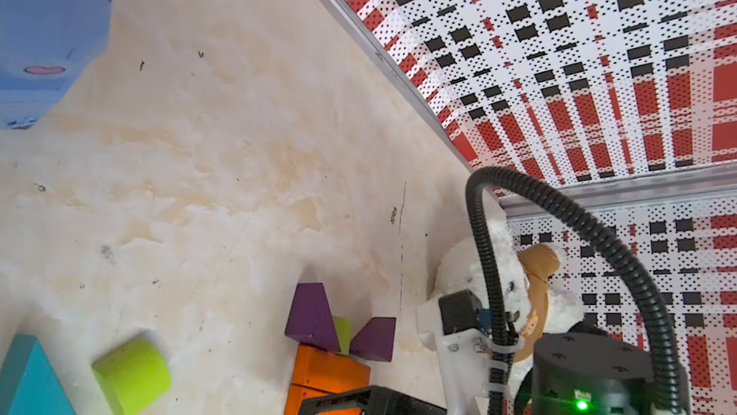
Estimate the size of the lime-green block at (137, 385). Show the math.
True span ≈ 3.5 cm
Edges: (116, 349), (149, 405)
Span in pixels = √((149 − 116)² + (405 − 349)²) = 65 px
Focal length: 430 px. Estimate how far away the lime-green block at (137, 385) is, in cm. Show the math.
Depth = focal length × true span / span in pixels = 430 × 3.5 / 65 = 23.2 cm
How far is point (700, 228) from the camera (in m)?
0.67
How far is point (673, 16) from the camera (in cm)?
44.6
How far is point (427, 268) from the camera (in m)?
0.55
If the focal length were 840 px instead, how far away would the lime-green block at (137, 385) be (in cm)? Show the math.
Depth = focal length × true span / span in pixels = 840 × 3.5 / 65 = 45.2 cm
